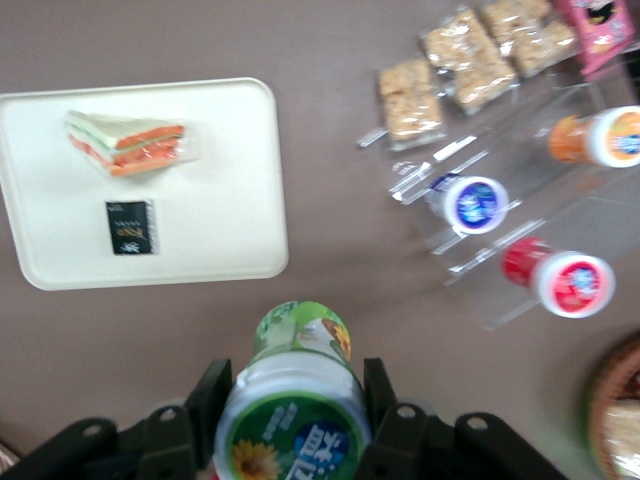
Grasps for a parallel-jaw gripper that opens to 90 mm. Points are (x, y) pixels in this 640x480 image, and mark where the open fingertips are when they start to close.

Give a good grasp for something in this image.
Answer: [[107, 119], [107, 177]]

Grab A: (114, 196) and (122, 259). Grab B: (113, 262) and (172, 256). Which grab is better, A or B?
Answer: A

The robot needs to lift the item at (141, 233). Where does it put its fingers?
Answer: [[103, 218], [166, 232]]

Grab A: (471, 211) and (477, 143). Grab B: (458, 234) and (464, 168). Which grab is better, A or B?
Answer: B

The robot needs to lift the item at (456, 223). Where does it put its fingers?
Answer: [[451, 237], [478, 166]]

